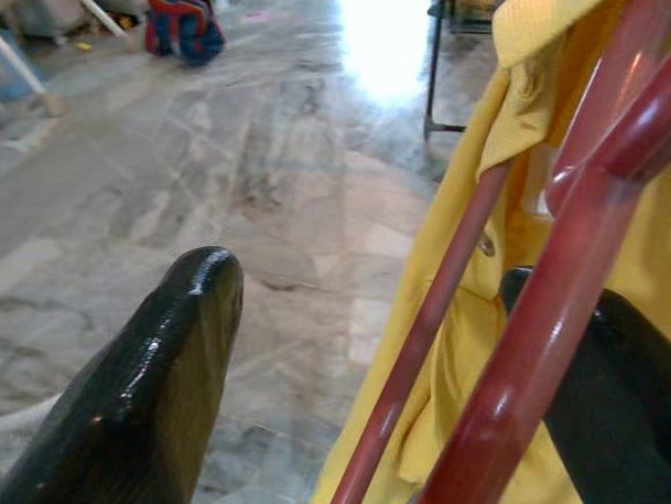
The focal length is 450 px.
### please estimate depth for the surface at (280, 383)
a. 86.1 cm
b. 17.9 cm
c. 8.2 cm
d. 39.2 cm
a

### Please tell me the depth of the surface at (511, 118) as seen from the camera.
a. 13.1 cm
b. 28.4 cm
a

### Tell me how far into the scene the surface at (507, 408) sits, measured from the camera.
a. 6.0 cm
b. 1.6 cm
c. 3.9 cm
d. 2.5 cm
a

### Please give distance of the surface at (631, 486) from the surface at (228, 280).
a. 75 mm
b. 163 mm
a

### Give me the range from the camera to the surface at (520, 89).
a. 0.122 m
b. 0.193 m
a

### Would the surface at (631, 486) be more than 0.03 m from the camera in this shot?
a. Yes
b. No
a

